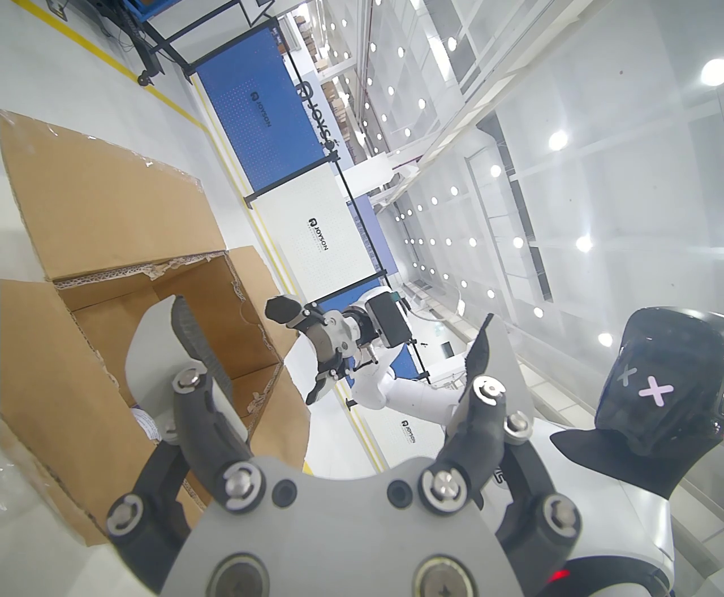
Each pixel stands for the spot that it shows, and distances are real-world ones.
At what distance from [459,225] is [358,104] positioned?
4.023 metres

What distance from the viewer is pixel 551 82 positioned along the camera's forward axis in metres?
3.560

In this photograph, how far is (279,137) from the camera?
2888mm

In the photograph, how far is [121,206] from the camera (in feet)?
0.815

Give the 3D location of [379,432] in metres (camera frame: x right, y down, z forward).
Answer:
(0.464, 1.808, 3.760)

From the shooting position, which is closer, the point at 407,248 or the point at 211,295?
the point at 211,295

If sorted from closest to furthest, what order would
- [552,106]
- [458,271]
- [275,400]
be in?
[275,400], [552,106], [458,271]

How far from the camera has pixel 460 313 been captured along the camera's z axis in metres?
7.154

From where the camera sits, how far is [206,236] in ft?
1.320

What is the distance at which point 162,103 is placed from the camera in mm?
2065

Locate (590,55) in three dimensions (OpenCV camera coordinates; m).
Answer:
(3.068, -3.118, 2.970)

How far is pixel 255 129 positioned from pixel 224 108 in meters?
0.423

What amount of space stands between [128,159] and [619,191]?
5233 mm

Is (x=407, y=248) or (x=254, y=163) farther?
(x=407, y=248)

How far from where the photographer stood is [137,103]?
5.665 ft

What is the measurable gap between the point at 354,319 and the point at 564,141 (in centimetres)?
526.7

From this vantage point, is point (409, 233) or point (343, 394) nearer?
point (343, 394)

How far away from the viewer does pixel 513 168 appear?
190.29 inches

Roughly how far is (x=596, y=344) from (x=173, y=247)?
636.3cm

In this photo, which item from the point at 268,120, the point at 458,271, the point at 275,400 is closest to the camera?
the point at 275,400

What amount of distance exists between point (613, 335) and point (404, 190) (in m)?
5.405

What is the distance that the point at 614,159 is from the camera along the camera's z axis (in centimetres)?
330.5

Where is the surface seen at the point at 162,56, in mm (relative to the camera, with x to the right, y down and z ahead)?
(-1751, -2363, 2362)
